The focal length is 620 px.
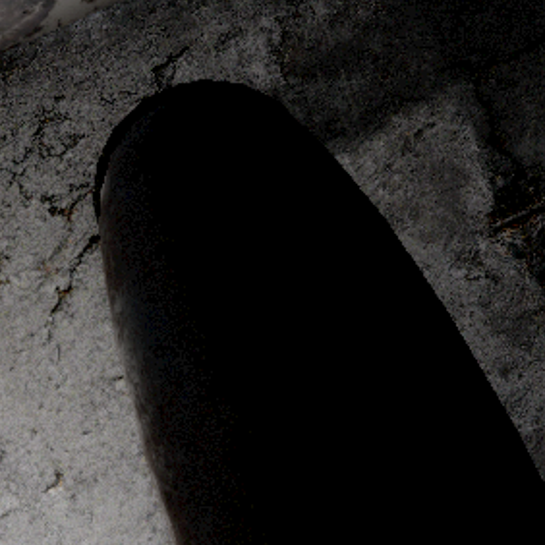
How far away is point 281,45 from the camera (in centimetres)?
503

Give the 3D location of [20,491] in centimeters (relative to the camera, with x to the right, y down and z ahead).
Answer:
(-207, 173, 533)

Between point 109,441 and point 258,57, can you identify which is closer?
point 258,57

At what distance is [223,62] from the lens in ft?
16.4

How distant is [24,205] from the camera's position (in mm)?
4989

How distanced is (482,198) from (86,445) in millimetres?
3899

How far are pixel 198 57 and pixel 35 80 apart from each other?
1383 millimetres

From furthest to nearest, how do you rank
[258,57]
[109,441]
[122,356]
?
[109,441] → [258,57] → [122,356]

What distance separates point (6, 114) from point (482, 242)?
4160mm

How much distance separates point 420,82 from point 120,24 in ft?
8.56

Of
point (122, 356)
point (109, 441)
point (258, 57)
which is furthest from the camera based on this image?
point (109, 441)

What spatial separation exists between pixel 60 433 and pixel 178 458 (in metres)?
4.73

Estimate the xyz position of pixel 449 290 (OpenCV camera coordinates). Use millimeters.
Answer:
(1473, 99, 5491)

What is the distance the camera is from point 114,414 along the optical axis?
532cm

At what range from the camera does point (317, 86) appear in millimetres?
5117

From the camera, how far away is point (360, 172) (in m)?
5.26

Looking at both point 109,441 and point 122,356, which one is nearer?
point 122,356

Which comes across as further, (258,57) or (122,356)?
(258,57)

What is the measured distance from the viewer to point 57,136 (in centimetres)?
493

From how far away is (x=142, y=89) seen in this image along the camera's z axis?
4.96m

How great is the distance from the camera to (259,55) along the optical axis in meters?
5.02

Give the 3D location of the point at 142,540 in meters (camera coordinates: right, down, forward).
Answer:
(-1.09, 2.11, 5.49)

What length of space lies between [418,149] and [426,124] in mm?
227
